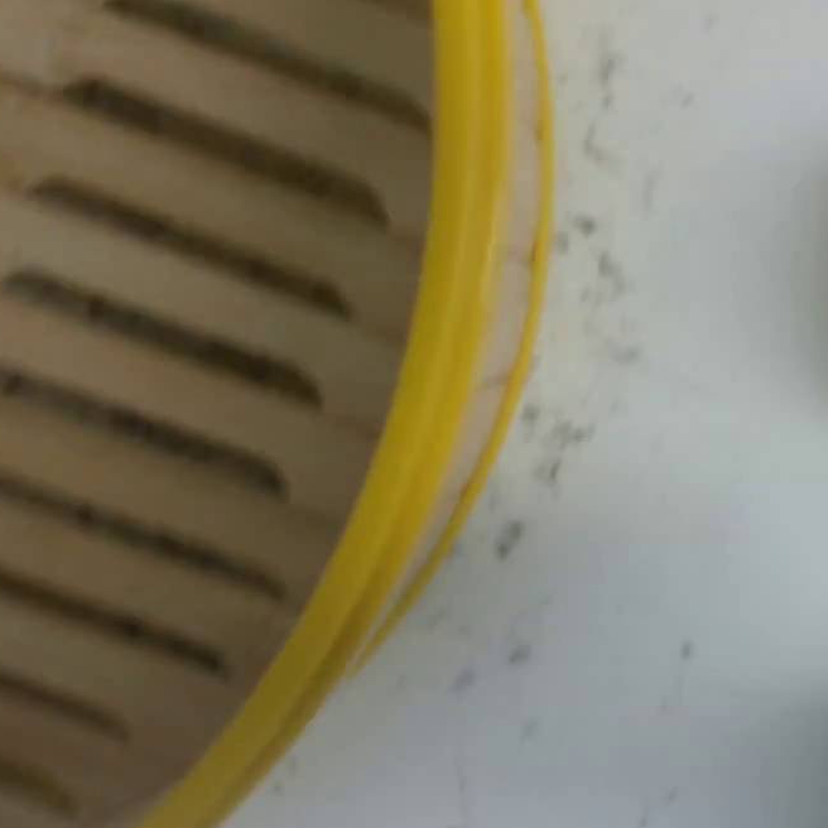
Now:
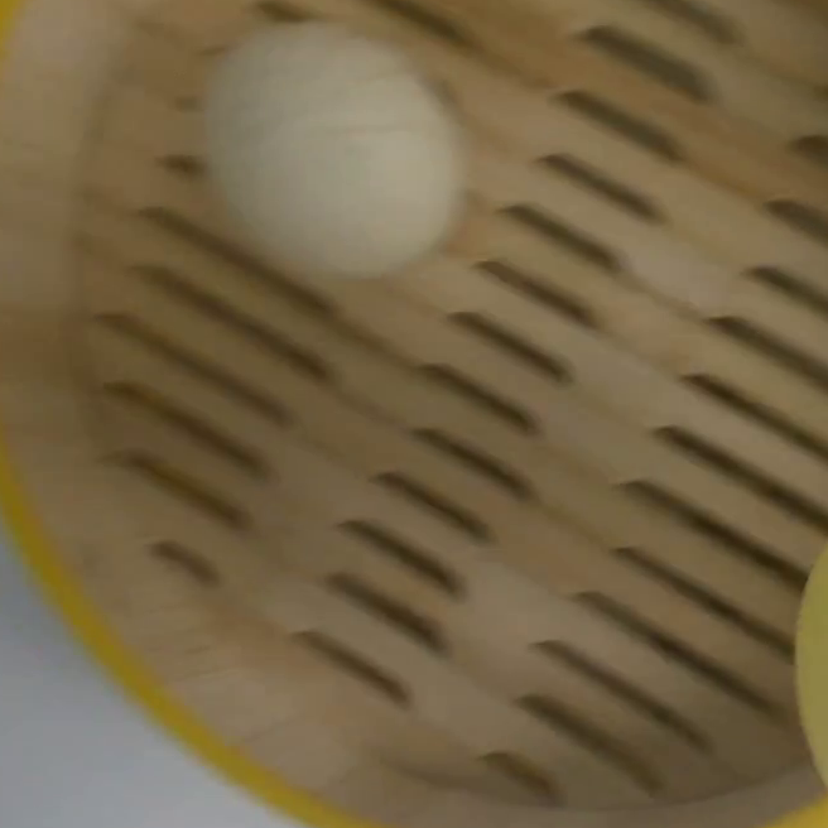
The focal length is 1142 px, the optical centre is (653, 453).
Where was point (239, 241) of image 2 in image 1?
out of view
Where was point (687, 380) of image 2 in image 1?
[39, 196]
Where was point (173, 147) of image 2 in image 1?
out of view
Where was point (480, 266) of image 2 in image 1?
out of view
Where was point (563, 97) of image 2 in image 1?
out of view
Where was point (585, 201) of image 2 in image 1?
out of view
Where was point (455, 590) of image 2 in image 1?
out of view
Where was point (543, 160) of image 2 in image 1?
out of view
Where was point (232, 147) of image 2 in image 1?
out of view
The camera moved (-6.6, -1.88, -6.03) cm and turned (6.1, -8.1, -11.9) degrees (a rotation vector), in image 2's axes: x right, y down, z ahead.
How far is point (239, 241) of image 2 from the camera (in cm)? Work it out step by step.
In image 1: out of view, so can't triangulate
Estimated depth ≈ 26.0 cm
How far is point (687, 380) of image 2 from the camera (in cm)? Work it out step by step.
In image 1: (39, 196)
Lens distortion: small
Without the rotation = (39, 196) rotated by (-6.1, 8.1, 11.9) degrees = (291, 237)
Parallax in x = 291 - 687 = -396 px
Pixels from centre = 291 - 653 = -362 px
Depth = (focal length × move right - pixels from centre × move ahead) / parallax = (1142 × (-6.6) - (-362) × (-6.03)) / (-396) = (-7537.2 - 2182.86) / (-396) = -9720.06 / (-396) = 24.5 cm
